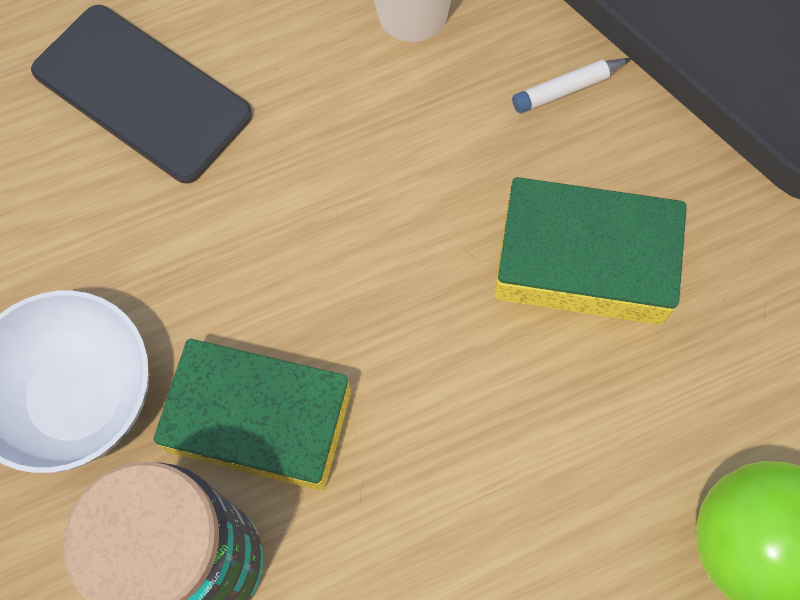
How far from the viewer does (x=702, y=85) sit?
2.178ft

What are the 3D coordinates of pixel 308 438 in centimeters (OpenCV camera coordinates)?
(-5.2, 7.9, 55.6)

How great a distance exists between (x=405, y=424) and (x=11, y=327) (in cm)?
24.6

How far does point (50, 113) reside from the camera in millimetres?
669

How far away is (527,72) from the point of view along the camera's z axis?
26.51 inches

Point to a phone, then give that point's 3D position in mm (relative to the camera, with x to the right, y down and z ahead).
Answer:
[142,93], at (-176, -141, 664)

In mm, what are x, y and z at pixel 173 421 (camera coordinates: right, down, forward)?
(-131, 70, 560)

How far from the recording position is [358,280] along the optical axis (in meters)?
0.62

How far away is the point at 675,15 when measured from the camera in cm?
68.4

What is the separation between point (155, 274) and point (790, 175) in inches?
16.25

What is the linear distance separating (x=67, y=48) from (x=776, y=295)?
19.87 inches

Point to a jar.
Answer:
(160, 538)

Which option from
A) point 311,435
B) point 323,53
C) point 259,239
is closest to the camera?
point 311,435

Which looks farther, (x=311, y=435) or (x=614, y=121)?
(x=614, y=121)

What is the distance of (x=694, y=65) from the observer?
26.36 inches

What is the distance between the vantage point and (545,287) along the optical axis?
0.58m

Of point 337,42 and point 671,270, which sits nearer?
point 671,270

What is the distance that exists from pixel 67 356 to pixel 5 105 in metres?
0.19

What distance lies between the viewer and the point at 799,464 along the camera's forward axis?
0.58m
